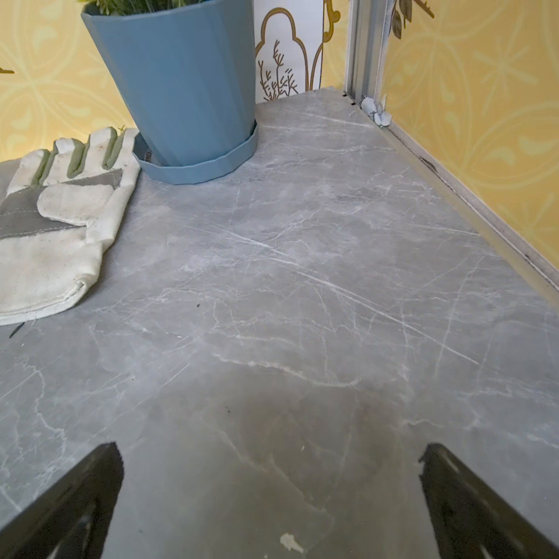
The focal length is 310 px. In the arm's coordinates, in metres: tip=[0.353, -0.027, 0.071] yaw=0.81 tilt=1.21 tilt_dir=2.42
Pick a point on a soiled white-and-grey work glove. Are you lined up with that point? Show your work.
Soiled white-and-grey work glove: at (31, 269)
Spot straight below the gripper: (280, 505)
Gap right in the picture ≈ -0.194 m
Gap up in the picture ≈ 0.149 m
Picture right, in the arm's axes = (cos(yaw), sin(yaw)) = (cos(0.81), sin(0.81)) = (0.689, 0.724)
Picture up, in the arm's axes = (-sin(yaw), cos(yaw)) = (-0.724, 0.689)
Move = gap right × picture right + gap up × picture up = -0.194 × (0.689, 0.724) + 0.149 × (-0.724, 0.689) = (-0.242, -0.038) m
Goal = tip + move = (0.353, -0.027) + (-0.242, -0.038) = (0.111, -0.065) m
Distance to move = √((-0.242)² + (-0.038)²) = 0.245 m
Lined up (within 0.02 m)? 0.245 ≥ 0.02, so no
